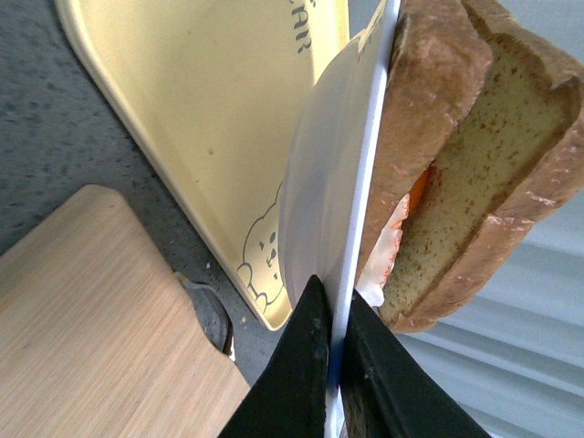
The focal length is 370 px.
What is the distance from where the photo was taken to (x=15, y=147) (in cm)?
10.8

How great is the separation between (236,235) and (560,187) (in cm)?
17.8

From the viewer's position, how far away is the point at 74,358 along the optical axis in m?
0.13

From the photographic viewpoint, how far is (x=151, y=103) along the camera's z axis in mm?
148

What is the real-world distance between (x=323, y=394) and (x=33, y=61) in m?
0.12

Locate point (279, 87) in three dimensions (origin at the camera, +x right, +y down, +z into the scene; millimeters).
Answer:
(-8, -92, 244)

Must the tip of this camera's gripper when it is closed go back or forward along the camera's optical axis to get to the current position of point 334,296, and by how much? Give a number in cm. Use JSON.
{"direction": "back", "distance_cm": 2.2}

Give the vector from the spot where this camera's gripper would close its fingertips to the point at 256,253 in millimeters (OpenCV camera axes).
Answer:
(-36, 3, 168)

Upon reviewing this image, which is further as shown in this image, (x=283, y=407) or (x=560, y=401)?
(x=560, y=401)

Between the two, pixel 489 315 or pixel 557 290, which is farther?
pixel 489 315

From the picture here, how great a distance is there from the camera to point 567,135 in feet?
0.27

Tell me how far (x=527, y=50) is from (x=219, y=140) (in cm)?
14.6

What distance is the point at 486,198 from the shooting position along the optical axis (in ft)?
0.34

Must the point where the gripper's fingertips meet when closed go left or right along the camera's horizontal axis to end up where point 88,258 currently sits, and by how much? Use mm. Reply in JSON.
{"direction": "left", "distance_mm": 83}

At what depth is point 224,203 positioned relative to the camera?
0.21 m

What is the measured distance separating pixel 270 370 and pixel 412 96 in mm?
63

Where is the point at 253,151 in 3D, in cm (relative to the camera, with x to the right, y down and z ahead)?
(-2.4, -4.6, 23.0)

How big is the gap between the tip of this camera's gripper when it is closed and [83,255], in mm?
87

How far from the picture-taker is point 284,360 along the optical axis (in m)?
0.07

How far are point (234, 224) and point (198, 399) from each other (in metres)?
0.11

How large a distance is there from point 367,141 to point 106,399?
0.15 m

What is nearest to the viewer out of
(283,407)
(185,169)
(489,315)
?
(283,407)

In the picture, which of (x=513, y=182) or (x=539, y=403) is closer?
(x=513, y=182)

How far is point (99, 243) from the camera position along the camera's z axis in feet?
0.43

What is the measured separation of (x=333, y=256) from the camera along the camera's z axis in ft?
0.28

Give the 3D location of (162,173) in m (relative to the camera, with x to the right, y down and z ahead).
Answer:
(-0.056, -0.022, 0.159)

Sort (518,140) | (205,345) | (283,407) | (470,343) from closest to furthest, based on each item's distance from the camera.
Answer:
(283,407) → (518,140) → (205,345) → (470,343)
